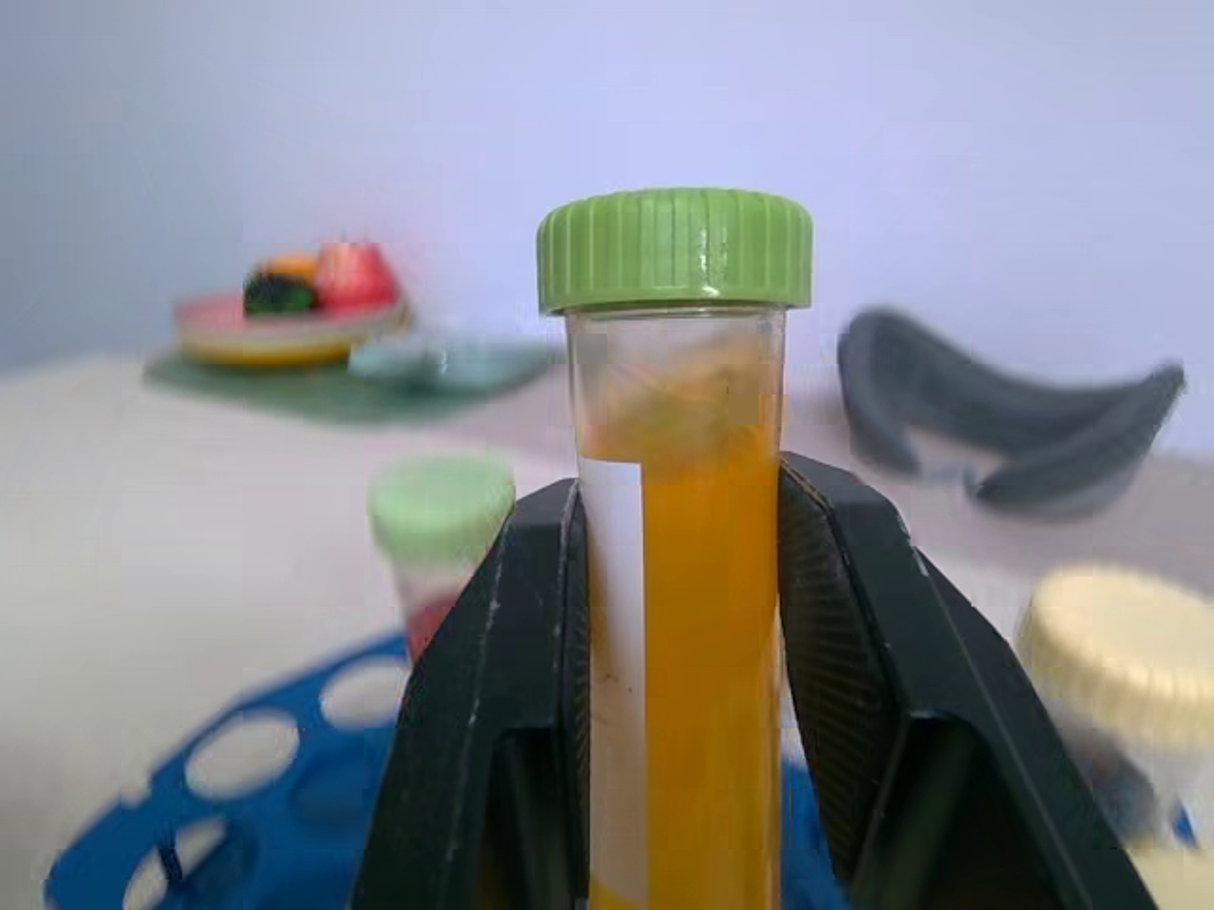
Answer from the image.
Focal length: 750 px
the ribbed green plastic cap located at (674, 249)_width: 12 millimeters
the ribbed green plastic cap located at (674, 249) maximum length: 32 millimeters
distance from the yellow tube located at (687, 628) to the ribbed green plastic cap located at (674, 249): 41 millimeters
